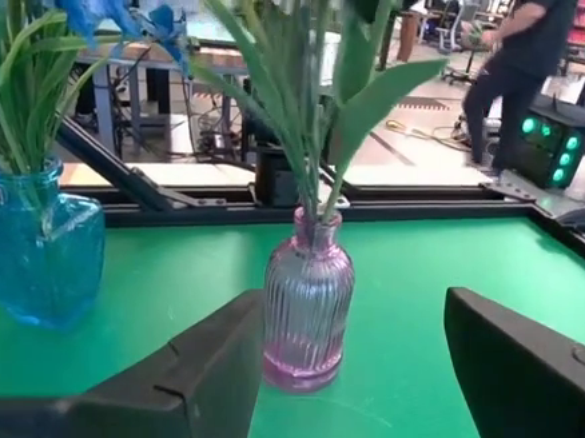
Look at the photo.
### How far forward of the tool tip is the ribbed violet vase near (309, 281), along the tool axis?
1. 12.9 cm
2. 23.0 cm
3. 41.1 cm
1.

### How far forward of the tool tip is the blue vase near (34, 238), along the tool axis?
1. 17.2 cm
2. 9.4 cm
1.

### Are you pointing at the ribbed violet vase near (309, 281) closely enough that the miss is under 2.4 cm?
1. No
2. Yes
1.

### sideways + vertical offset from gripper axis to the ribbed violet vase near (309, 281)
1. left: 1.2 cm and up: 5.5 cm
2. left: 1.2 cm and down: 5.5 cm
2.

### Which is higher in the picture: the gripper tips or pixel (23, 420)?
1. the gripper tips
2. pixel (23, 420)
1.

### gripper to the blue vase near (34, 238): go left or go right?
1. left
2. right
1.

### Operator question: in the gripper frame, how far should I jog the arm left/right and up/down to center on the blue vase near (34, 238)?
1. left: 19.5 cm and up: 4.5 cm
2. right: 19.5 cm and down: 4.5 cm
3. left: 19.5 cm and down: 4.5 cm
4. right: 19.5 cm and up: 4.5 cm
3.

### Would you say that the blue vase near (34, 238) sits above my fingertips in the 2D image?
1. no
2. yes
2.

